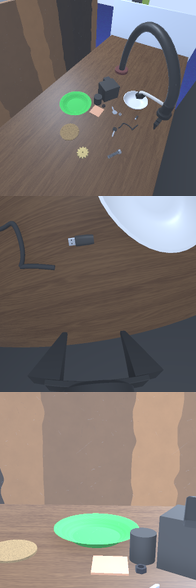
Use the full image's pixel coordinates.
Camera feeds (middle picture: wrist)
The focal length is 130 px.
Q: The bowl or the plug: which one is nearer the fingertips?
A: the plug
